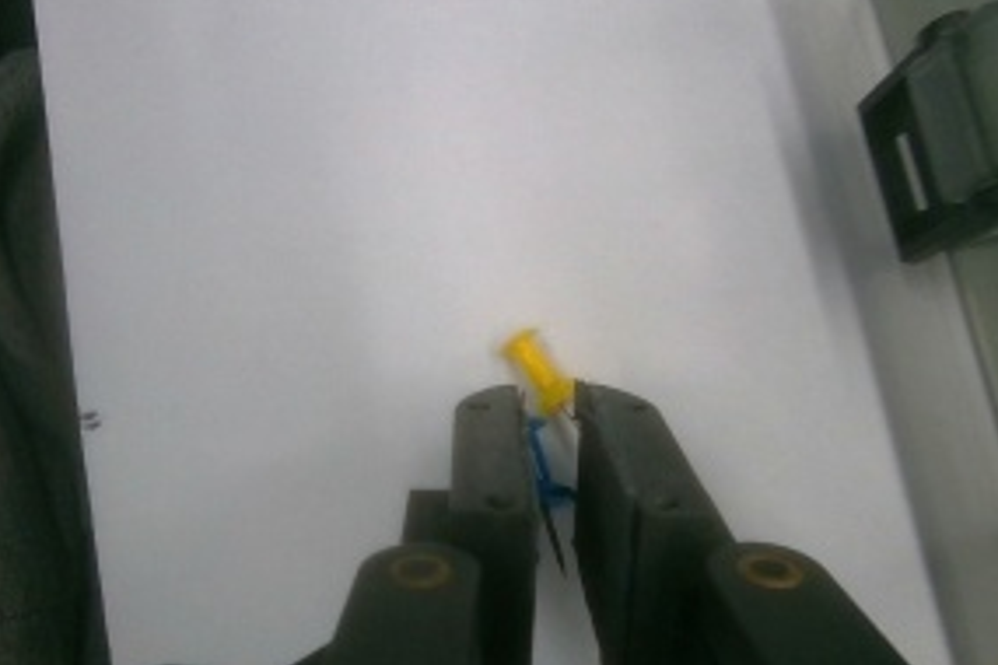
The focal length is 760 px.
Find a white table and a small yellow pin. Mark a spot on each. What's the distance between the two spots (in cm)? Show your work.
White table: pixel (351, 239), depth ≈ 12.4 cm
Small yellow pin: pixel (537, 365), depth ≈ 11.9 cm
Offset in the image plane ≈ 3.6 cm
Depth offset = 12.4 - 11.9 = 0.5 cm
Total distance = √(offset in the image plane² + depth offset²) = √(3.6² + 0.5²) = 3.6 cm
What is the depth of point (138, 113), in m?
0.13
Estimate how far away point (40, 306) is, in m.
0.19
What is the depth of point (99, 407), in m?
0.12
